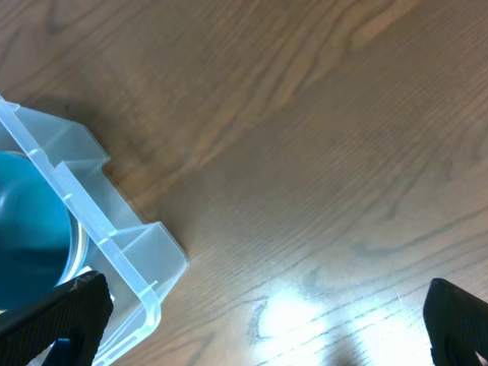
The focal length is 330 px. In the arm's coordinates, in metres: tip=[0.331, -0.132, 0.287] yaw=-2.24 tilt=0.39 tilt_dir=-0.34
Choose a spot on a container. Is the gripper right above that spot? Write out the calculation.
Container: pixel (135, 253)
Spot straight below the gripper: (298, 197)
Error right in the image ~ -0.148 m
Error up in the image ~ -0.045 m
Image right, in the arm's axes = (cos(yaw), sin(yaw)) = (cos(-2.24), sin(-2.24)) = (-0.620, -0.784)
Image up, in the arm's axes = (-sin(yaw), cos(yaw)) = (0.784, -0.620)
Move = error right * image right + error up * image up = -0.148 * (-0.620, -0.784) + (-0.045) * (0.784, -0.620) = (0.056, 0.144) m
Target = tip + move = (0.331, -0.132) + (0.056, 0.144) = (0.387, 0.012) m
Distance to move = sqrt(0.056**2 + 0.144**2) = 0.155 m
Lined up (within 0.02 m)? 0.155 >= 0.02, so no
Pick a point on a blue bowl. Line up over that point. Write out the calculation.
Blue bowl: pixel (4, 214)
Spot straight below the gripper: (298, 197)
Error right in the image ~ -0.355 m
Error up in the image ~ -0.022 m
Image right, in the arm's axes = (cos(yaw), sin(yaw)) = (cos(-2.24), sin(-2.24)) = (-0.620, -0.784)
Image up, in the arm's axes = (-sin(yaw), cos(yaw)) = (0.784, -0.620)
Move = error right * image right + error up * image up = -0.355 * (-0.620, -0.784) + (-0.022) * (0.784, -0.620) = (0.203, 0.292) m
Target = tip + move = (0.331, -0.132) + (0.203, 0.292) = (0.534, 0.160) m
Distance to move = sqrt(0.203**2 + 0.292**2) = 0.356 m
Lined up to begin with (within 0.02 m)? 0.356 >= 0.02, so no
